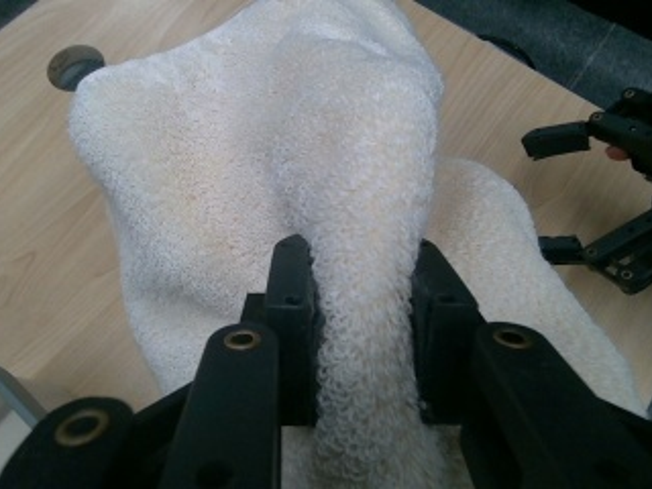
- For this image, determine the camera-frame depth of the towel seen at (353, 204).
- Close to 9.5 cm.
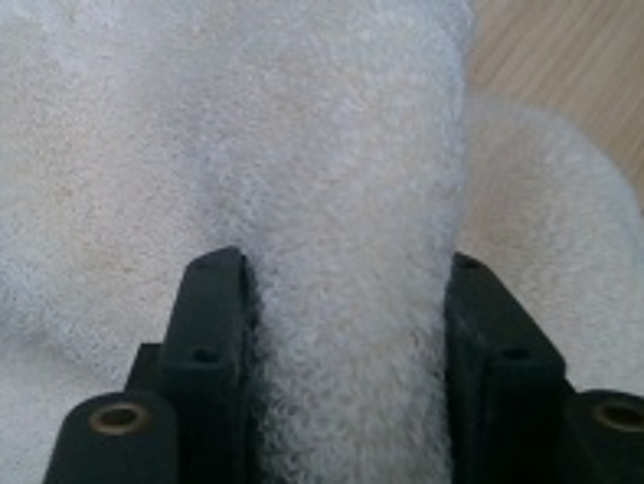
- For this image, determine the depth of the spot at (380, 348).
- Close to 8.8 cm.
